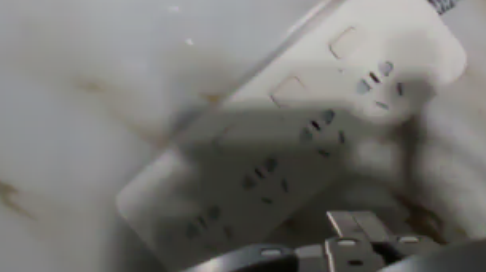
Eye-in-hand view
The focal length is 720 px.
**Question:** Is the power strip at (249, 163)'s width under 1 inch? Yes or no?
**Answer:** No.

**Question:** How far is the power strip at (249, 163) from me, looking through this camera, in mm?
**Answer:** 406 millimetres.

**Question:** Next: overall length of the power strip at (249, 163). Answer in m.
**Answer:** About 0.208 metres.

